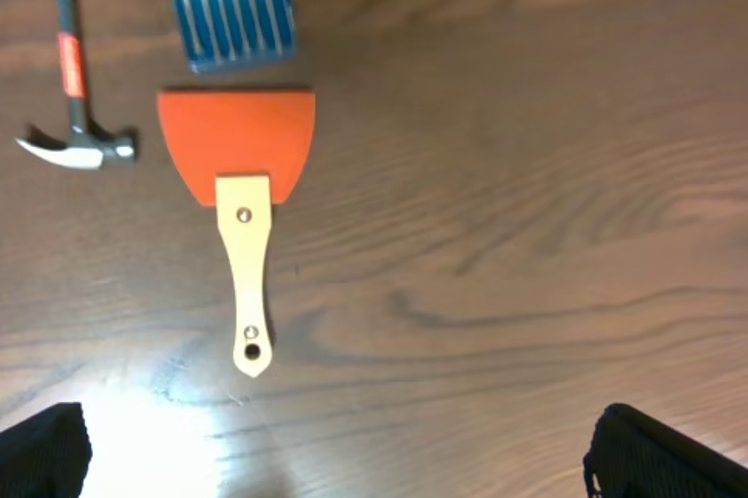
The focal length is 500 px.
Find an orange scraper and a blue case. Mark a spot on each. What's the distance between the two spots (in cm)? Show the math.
Orange scraper: at (237, 132), depth ≈ 31.3 cm
Blue case: at (237, 17), depth ≈ 31.3 cm
Offset in the image plane ≈ 7.2 cm
Depth offset = 31.3 - 31.3 = 0.0 cm
Distance = sqrt(offset in the image plane^2 + depth offset^2) = sqrt(7.2^2 + 0.0^2) = 7.2 cm
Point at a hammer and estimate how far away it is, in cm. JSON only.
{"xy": [88, 147], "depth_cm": 30.0}
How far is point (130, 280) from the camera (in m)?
0.32
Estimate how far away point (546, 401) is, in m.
0.38
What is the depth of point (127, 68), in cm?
31.3
